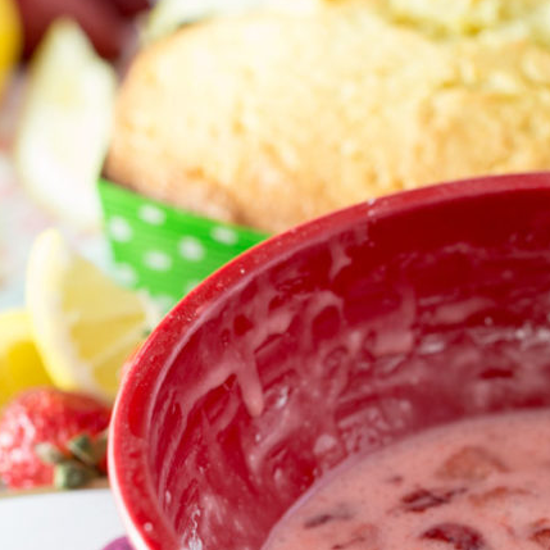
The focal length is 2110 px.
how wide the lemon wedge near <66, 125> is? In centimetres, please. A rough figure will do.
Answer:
3
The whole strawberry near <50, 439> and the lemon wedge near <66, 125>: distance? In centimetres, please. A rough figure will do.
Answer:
19
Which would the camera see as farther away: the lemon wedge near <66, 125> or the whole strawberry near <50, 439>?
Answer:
lemon wedge
